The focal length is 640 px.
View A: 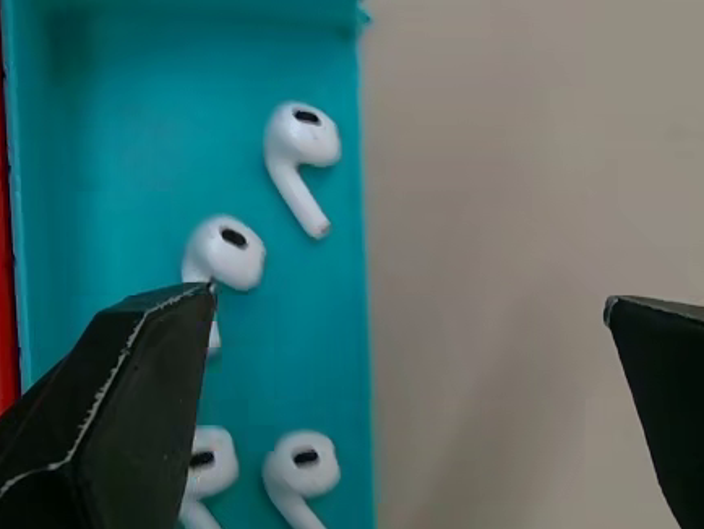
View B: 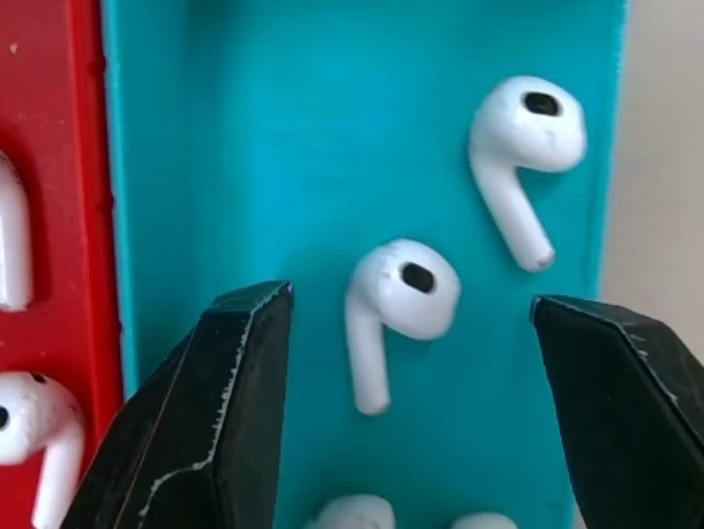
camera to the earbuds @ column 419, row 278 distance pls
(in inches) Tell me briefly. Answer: Roughly 4.0 in from the viewpoint.
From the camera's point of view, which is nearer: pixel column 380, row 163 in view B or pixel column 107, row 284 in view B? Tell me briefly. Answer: It looks like pixel column 107, row 284 in view B is nearer.
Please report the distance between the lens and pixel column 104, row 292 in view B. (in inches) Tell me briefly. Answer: It's 3.1 in away.
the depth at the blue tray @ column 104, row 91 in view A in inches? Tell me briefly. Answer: Approximately 5.6 in.
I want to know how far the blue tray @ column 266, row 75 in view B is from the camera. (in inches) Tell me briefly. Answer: Approximately 4.1 in.
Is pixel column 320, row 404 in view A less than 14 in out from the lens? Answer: yes
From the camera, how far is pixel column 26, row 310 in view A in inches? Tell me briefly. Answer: Maybe 4.6 in.
